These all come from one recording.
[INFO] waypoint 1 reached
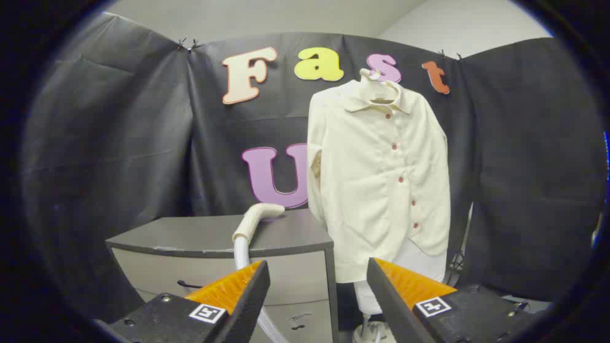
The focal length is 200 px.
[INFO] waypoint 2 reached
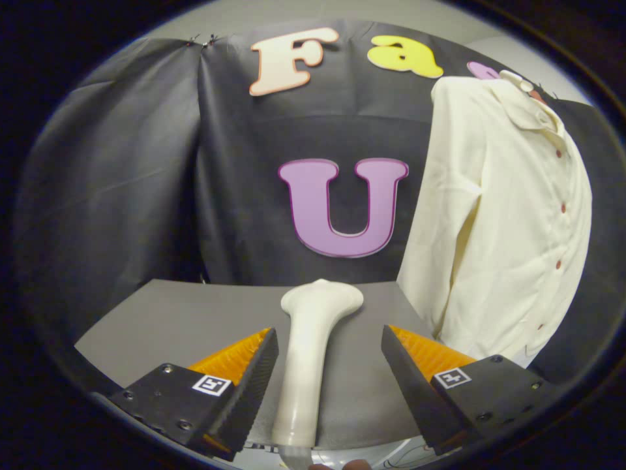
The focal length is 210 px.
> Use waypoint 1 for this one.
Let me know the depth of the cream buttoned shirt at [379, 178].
0.476 meters
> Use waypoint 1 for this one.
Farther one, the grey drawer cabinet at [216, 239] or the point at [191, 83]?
The point at [191, 83]
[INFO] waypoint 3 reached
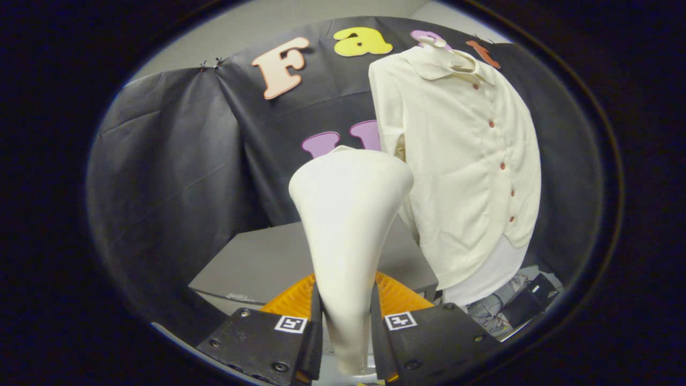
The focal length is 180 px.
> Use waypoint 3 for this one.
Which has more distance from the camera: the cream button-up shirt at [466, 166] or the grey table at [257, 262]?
The grey table
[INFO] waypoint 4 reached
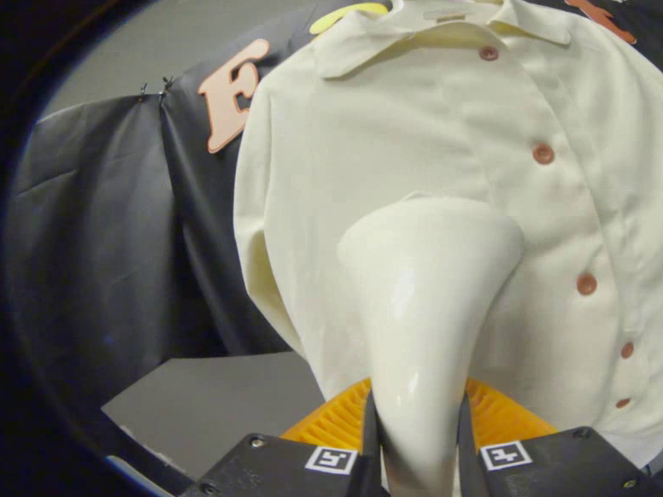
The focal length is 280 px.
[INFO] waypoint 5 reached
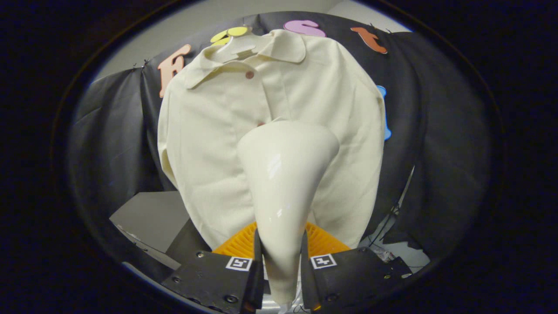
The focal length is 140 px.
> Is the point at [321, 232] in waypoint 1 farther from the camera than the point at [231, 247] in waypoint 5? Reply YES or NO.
YES
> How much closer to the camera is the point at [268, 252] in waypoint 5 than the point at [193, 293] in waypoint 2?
0.253 meters
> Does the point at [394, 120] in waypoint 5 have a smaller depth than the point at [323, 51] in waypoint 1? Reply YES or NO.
YES
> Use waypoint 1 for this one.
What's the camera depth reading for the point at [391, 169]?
0.479 meters
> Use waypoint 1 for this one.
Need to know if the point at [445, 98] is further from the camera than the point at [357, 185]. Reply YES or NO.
YES
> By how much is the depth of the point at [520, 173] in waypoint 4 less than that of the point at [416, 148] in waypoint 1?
0.363 meters
